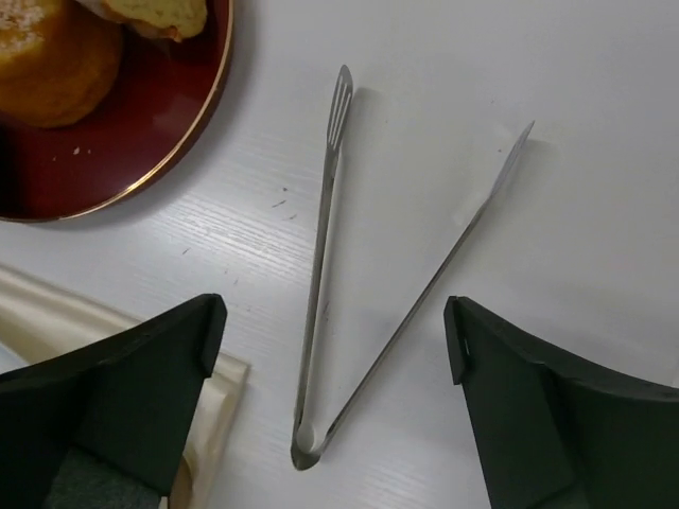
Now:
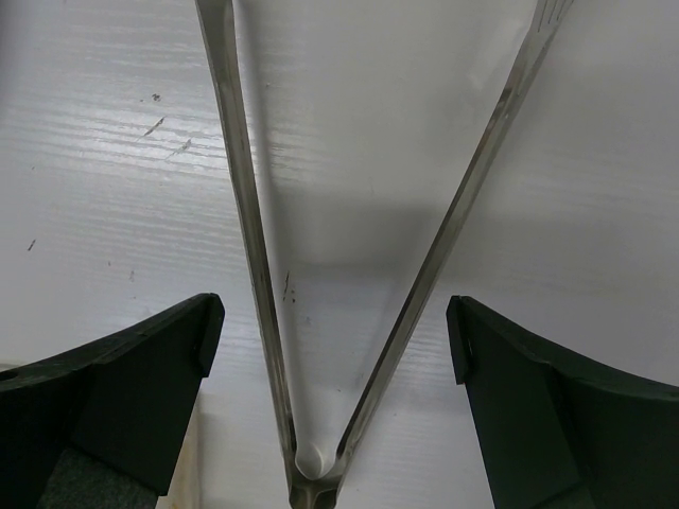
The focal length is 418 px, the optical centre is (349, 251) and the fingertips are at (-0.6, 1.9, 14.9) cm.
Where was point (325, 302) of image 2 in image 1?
[348, 322]
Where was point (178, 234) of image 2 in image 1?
[272, 263]
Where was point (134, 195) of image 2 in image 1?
[254, 236]
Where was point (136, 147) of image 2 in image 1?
[264, 212]
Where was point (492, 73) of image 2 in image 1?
[465, 216]
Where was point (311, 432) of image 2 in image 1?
[313, 415]
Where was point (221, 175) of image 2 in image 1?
[307, 236]
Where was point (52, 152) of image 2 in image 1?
[219, 204]
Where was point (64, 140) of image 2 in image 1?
[227, 200]
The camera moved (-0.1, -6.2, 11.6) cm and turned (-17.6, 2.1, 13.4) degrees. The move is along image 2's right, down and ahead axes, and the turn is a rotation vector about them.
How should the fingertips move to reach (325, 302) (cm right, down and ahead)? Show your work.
In image 1: (348, 322)
Lens distortion: small
With the camera's turn undone = (348, 322) rotated by (17.6, -2.1, -13.4) degrees = (334, 194)
Shift in y = 194 - 302 = -108 px
Pixels from centre = 194 - 251 = -57 px
Depth = (focal length * move down - pixels from centre * move ahead) / shift = (418 * (-6.2) - (-57) * 11.6) / (-108) = (-2591.6 - (-661.2)) / (-108) = -1930.4 / (-108) = 17.9 cm
Right of the camera = (x - centre x) * depth / focal length = (325 - 349) * 17.9 / 418 = -1.0 cm
Down from the camera = (y - centre y) * depth / focal length = (302 - 251) * 17.9 / 418 = 2.2 cm
Offset = (right, down, depth) - fingertips = (-1.0, 2.2, 17.9) - (-0.6, 1.9, 14.9) = (-0.4, 0.3, 3.0) cm
Between the fingers? no
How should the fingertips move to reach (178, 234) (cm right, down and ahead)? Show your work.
In image 1: (272, 263)
Lens distortion: small
With the camera's turn undone = (272, 263) rotated by (17.6, -2.1, -13.4) degrees = (243, 153)
Shift in y = 153 - 234 = -81 px
Pixels from centre = 153 - 251 = -98 px
Depth = (focal length * move down - pixels from centre * move ahead) / shift = (418 * (-6.2) - (-98) * 11.6) / (-81) = (-2591.6 - (-1136.8)) / (-81) = -1454.8 / (-81) = 18.0 cm
Right of the camera = (x - centre x) * depth / focal length = (178 - 349) * 18.0 / 418 = -7.4 cm
Down from the camera = (y - centre y) * depth / focal length = (234 - 251) * 18.0 / 418 = -0.7 cm
Offset = (right, down, depth) - fingertips = (-7.4, -0.7, 18.0) - (-0.6, 1.9, 14.9) = (-6.8, -2.6, 3.1) cm
Between the fingers? no
